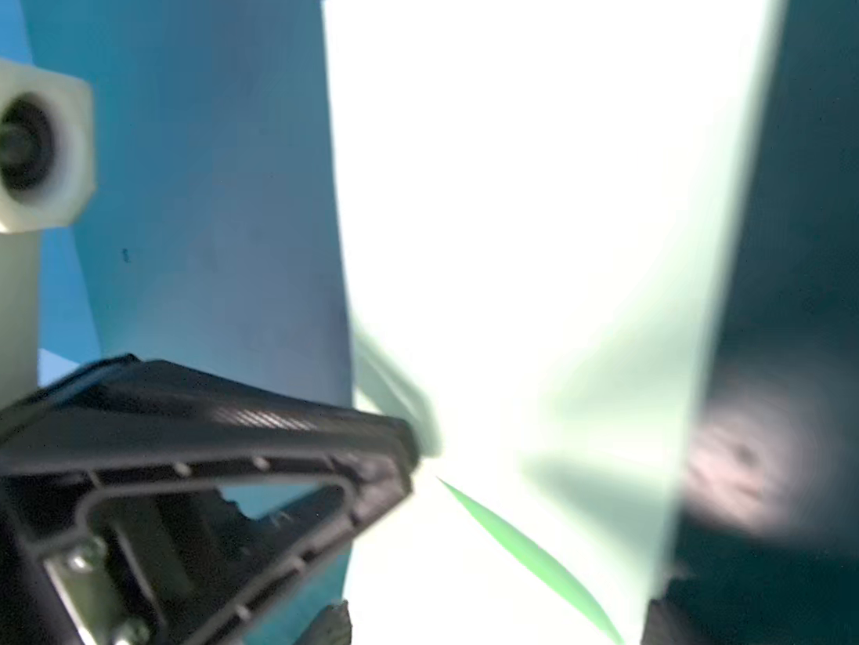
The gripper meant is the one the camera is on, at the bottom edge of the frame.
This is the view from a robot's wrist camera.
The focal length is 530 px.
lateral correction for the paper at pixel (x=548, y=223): right
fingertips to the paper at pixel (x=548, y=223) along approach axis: 1.2 inches
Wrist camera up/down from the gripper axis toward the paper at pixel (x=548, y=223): up
